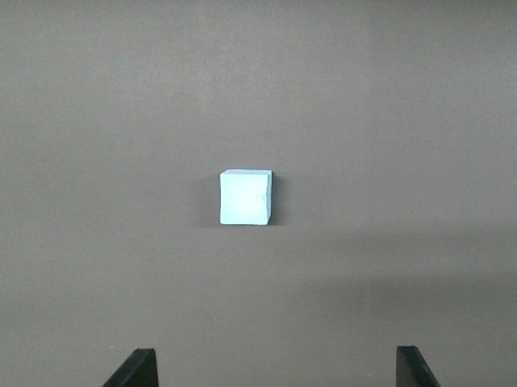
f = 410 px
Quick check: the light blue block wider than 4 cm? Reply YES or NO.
YES
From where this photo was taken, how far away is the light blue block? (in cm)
49.8
